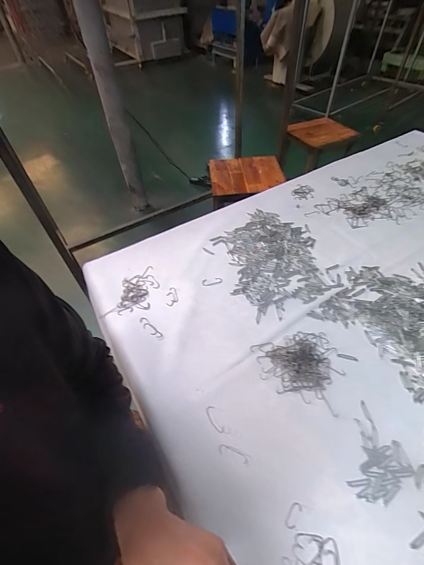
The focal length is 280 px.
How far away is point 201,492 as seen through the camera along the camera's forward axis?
0.373 meters

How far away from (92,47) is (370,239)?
4.585ft

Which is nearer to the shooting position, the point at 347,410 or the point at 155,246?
the point at 347,410

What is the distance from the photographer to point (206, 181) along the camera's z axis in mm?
2210

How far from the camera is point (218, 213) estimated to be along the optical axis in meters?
0.759

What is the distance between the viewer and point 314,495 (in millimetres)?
363

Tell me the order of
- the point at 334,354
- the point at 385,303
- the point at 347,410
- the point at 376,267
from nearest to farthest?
the point at 347,410 < the point at 334,354 < the point at 385,303 < the point at 376,267

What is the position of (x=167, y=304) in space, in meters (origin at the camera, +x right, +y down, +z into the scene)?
(-0.089, 0.044, 0.567)

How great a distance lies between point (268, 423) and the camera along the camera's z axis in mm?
419

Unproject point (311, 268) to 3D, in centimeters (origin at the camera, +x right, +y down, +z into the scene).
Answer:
(21.5, -3.0, 61.2)

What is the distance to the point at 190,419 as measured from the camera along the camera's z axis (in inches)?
16.91

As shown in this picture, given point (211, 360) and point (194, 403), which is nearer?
point (194, 403)

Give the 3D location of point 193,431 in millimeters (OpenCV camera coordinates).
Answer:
(-28, 220, 419)

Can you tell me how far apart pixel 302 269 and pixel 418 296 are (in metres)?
0.217

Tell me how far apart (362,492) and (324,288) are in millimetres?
338

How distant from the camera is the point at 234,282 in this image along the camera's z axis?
23.54 inches

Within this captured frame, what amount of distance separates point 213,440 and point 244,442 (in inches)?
1.75

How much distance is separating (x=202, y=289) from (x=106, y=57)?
4.659ft

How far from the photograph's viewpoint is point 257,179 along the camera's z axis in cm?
115.7

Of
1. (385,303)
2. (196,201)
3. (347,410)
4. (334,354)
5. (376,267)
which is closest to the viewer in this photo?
(347,410)

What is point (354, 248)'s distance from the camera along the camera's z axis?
0.652 m

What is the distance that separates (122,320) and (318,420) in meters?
0.376

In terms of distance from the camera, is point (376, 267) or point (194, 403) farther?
point (376, 267)
